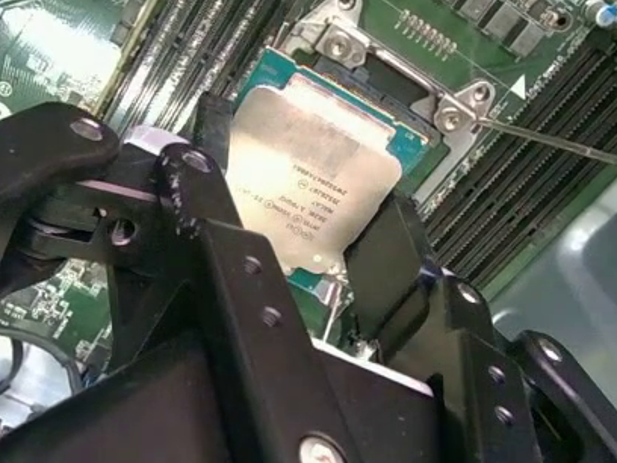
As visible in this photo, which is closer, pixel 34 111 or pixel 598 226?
pixel 34 111

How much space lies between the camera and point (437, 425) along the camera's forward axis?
9.0 centimetres

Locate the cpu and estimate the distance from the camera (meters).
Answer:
(312, 180), 0.144 meters

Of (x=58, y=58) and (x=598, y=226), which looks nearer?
(x=58, y=58)

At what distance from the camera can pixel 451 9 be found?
19.3 centimetres

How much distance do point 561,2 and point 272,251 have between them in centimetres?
15.4

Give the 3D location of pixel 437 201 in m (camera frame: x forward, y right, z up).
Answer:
(0.228, 0.048, 0.011)

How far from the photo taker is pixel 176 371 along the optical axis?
7.1cm

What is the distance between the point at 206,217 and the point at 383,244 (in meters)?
0.060

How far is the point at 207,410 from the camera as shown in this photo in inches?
2.72

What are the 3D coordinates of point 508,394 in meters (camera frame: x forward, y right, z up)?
(0.095, 0.030, -0.025)

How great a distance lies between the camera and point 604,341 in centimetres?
20.2

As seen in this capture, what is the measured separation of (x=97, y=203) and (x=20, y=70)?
127mm

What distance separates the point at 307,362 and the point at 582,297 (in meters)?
0.173

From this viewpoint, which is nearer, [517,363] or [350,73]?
[517,363]

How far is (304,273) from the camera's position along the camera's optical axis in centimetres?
16.0

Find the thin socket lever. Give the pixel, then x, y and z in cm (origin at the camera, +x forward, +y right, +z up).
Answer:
(566, 146), at (18.6, 7.8, 2.6)

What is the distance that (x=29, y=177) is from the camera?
8.3 cm

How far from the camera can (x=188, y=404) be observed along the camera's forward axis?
0.224 ft
